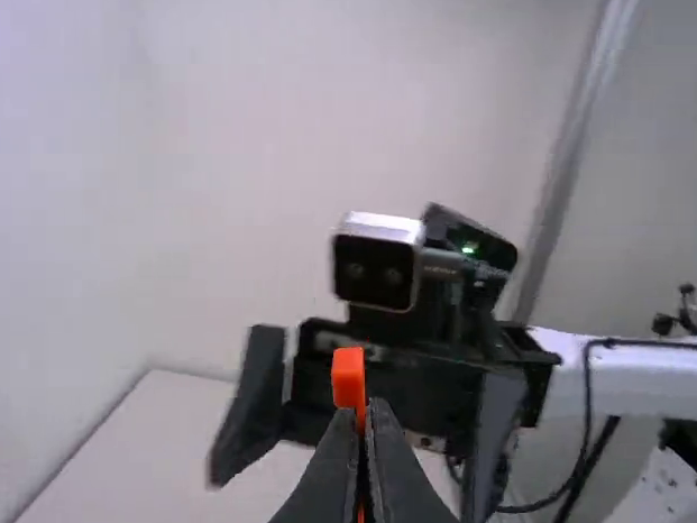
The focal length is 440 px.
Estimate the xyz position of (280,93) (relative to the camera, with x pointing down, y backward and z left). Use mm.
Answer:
(-312, -820, 127)

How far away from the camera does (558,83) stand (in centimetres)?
78.8

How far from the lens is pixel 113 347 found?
2.832 feet

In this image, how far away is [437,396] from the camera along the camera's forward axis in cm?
21.9

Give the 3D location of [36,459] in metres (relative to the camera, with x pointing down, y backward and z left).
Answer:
(0.305, -0.680, 0.480)

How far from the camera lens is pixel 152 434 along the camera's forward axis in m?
0.82

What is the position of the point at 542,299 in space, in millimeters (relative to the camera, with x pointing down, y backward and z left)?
(78, -895, -403)

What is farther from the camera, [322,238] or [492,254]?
[322,238]

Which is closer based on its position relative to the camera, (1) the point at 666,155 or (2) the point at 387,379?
(2) the point at 387,379

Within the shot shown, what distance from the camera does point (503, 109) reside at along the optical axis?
0.81 metres

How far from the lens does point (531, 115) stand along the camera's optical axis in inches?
31.80

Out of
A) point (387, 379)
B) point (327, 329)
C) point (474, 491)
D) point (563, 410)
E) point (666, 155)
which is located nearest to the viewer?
point (474, 491)

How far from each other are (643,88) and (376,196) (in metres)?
0.51

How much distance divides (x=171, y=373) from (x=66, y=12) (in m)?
0.72

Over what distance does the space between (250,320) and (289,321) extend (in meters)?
0.09

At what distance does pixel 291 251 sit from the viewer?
3.016 ft

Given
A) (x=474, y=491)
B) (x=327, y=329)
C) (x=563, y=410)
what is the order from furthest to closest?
1. (x=563, y=410)
2. (x=327, y=329)
3. (x=474, y=491)

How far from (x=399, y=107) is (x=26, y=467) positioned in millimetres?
841

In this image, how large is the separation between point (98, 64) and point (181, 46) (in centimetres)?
16.5

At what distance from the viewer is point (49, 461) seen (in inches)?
28.01

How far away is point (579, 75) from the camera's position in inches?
30.31

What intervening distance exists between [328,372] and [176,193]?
755mm

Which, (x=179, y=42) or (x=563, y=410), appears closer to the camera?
(x=563, y=410)
